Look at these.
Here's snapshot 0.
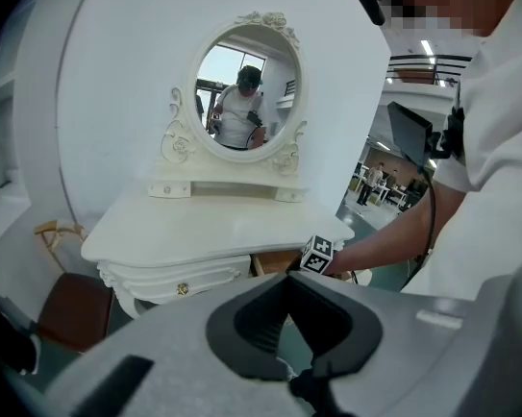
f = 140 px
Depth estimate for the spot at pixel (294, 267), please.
about 44.5 centimetres
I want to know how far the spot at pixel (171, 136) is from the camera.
about 54.7 centimetres
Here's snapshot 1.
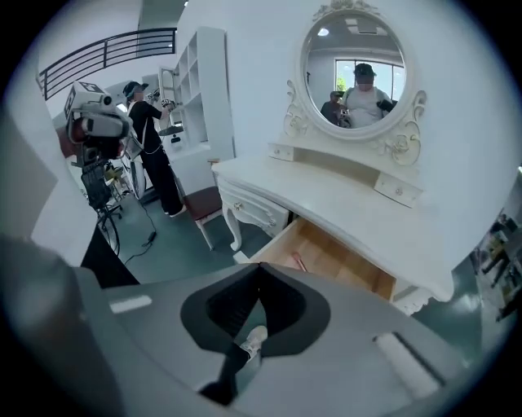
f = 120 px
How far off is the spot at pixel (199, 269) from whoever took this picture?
about 92.4 centimetres
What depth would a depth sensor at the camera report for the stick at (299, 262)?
about 33.6 centimetres
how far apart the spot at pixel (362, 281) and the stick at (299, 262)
about 19.8 centimetres
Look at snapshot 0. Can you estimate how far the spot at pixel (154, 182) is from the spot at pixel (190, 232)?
about 27.6 centimetres
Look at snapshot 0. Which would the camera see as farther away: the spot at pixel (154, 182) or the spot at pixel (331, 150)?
the spot at pixel (331, 150)
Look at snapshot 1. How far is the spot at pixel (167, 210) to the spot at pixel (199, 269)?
about 101.8 centimetres
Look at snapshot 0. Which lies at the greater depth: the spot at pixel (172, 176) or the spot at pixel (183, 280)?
the spot at pixel (172, 176)
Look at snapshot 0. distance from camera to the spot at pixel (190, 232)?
about 44.8 centimetres
